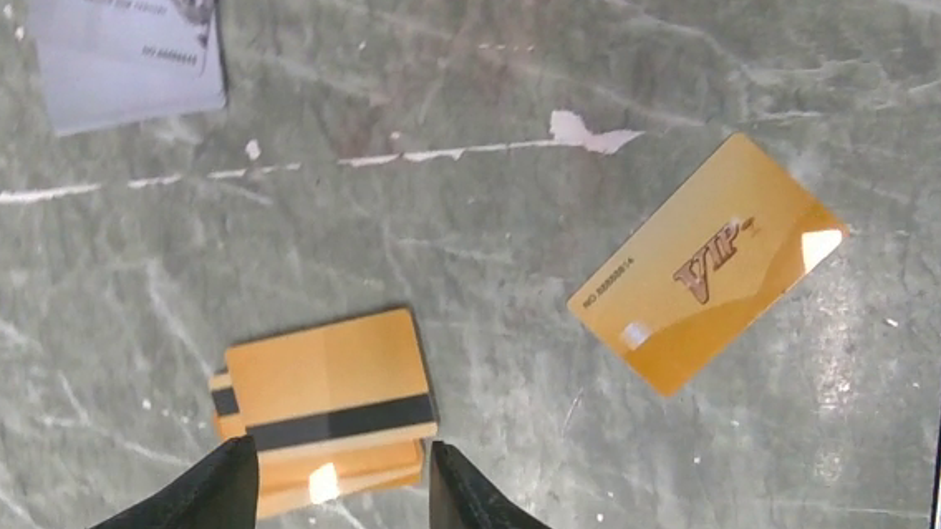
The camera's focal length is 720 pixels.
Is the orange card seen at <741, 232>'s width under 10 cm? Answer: yes
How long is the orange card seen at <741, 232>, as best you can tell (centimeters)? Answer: around 8.4 cm
